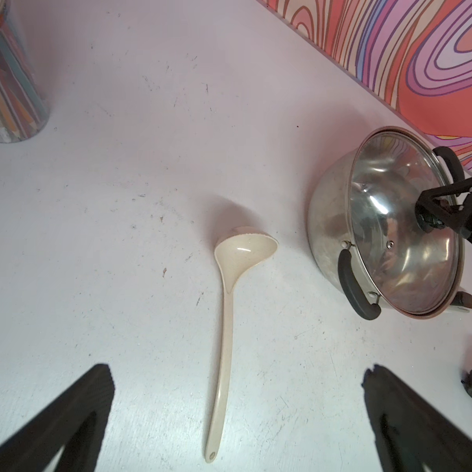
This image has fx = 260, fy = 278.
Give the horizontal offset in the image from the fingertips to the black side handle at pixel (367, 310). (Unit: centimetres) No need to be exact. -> 15 to the right
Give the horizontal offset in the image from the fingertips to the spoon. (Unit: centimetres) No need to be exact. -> 1 to the right
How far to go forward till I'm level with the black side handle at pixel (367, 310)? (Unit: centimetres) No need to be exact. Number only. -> 17
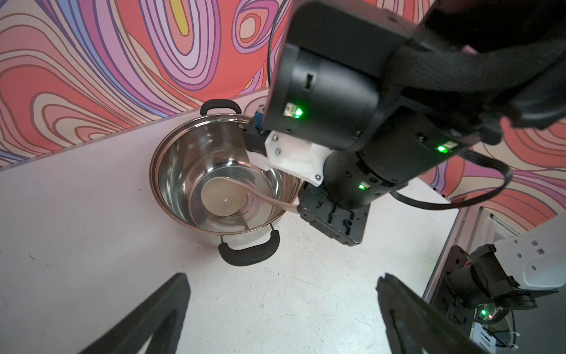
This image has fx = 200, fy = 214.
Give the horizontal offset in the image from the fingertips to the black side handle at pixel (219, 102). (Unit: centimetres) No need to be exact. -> 15 to the left
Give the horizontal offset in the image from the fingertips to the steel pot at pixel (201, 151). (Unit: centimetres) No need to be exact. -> 18 to the left
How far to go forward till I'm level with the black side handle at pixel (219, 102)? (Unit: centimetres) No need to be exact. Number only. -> 40
